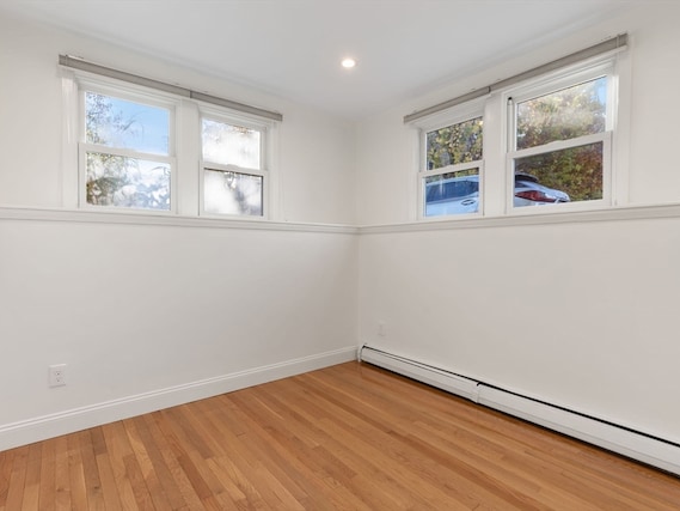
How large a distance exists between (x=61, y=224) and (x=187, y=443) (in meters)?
1.48

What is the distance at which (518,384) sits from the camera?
2457 mm

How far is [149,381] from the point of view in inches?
93.8

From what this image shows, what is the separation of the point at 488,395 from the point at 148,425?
224cm

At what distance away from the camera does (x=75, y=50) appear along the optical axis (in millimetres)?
2271

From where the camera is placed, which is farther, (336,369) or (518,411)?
(336,369)

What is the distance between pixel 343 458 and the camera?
1867 mm

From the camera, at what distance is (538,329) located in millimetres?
2375

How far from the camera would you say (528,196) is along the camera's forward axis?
8.92 feet

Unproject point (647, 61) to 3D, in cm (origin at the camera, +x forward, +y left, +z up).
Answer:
(215, -176, 111)

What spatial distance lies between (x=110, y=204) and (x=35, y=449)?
154 centimetres

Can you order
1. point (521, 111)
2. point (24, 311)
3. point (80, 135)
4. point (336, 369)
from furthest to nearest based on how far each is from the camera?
point (336, 369) → point (521, 111) → point (80, 135) → point (24, 311)

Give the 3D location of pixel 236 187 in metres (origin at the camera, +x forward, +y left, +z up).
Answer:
(3.10, 0.92, 0.60)

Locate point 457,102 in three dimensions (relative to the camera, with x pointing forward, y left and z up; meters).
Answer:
(2.98, -0.95, 1.25)

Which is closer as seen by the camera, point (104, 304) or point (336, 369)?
point (104, 304)

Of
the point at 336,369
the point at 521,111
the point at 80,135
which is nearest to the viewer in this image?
the point at 80,135

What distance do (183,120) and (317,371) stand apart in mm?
2393

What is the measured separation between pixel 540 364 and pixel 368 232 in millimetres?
1817

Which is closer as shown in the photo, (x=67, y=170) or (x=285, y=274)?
(x=67, y=170)

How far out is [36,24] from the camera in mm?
2146

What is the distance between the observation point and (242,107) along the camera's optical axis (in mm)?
3005

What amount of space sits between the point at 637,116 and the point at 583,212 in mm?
643

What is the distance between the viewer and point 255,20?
221 centimetres
